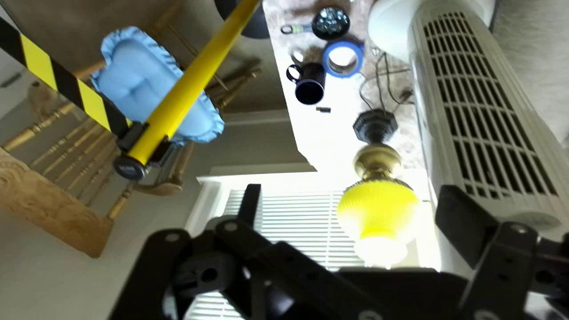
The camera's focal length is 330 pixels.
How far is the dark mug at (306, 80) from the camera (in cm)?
88.8
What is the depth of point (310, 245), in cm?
114.1
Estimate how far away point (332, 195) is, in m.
1.271
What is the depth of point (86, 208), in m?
1.208
